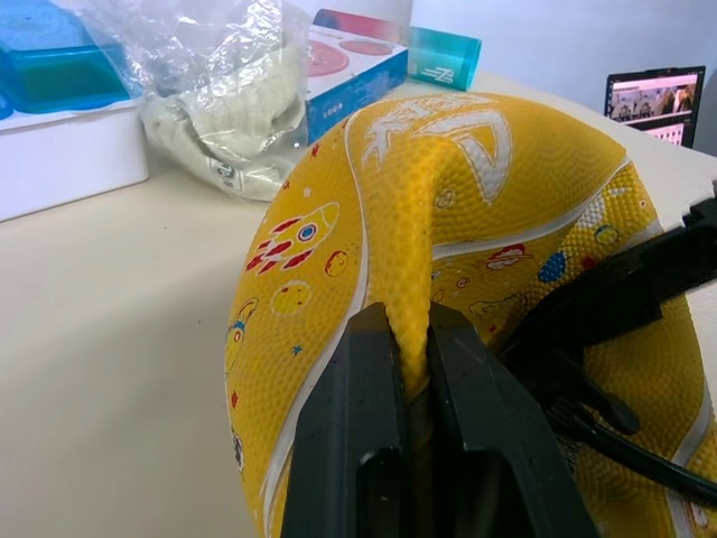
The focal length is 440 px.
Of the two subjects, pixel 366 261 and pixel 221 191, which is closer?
pixel 366 261

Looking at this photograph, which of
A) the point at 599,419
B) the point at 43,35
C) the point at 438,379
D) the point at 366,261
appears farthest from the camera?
the point at 43,35

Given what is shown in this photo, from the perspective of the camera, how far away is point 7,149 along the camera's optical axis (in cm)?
26.5

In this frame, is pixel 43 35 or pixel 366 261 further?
pixel 43 35

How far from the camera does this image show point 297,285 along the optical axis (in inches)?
4.90

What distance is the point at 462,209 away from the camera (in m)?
0.101

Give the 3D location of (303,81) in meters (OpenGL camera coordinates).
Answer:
(-0.046, 0.153, -0.358)

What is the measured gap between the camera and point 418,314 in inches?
2.97

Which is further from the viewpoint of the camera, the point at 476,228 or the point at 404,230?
the point at 476,228

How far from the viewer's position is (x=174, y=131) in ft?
0.999

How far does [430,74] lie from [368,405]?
0.597m

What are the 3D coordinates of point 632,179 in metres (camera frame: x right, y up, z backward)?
(0.089, 0.029, -0.143)

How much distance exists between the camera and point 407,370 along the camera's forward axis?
7.3cm

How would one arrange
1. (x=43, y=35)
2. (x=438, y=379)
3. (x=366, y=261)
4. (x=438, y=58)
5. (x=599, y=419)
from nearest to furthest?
1. (x=438, y=379)
2. (x=366, y=261)
3. (x=599, y=419)
4. (x=43, y=35)
5. (x=438, y=58)

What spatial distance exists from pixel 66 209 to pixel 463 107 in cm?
31.1

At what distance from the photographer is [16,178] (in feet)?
0.908

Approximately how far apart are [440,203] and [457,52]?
54.4 cm

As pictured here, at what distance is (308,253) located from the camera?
0.128m

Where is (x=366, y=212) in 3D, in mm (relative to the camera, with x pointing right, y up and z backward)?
(2, 12, -93)

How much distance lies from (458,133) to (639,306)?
0.093 m

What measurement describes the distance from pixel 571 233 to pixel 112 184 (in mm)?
312

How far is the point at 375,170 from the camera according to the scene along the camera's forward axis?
9.2cm
